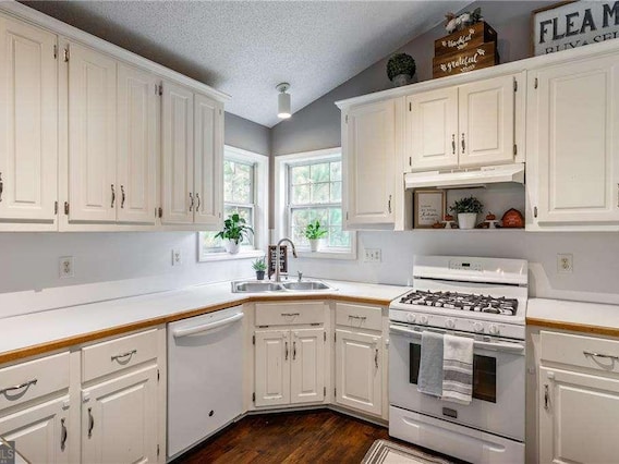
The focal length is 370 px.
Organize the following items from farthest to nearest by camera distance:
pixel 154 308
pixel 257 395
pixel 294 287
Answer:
pixel 294 287 → pixel 257 395 → pixel 154 308

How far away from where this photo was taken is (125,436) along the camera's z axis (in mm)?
1853

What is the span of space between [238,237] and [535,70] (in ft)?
8.31

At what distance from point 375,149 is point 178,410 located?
7.31 feet

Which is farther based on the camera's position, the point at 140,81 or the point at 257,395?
the point at 257,395

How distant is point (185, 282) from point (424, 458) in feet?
6.80

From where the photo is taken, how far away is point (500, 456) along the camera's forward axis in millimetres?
2153

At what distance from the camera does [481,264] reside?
2.75m

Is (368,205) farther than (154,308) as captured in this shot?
Yes

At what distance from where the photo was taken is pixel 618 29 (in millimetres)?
2407

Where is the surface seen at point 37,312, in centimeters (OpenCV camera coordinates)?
(-153, 45, 204)

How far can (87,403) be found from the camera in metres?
1.68

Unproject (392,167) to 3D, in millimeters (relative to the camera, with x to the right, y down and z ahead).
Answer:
(621, -487, 2829)

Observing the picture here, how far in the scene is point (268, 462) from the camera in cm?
222

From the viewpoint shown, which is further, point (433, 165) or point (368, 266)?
point (368, 266)

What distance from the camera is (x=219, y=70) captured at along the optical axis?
2827mm

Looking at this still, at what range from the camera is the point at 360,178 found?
296cm

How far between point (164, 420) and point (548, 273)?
2616mm

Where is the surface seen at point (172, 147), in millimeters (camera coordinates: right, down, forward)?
(-923, -569, 2475)

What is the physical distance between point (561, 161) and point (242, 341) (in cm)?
232

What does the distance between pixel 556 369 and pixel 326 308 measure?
141 cm

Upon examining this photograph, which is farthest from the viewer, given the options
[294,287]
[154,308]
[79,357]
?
[294,287]

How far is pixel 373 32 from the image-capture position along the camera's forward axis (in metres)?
2.87
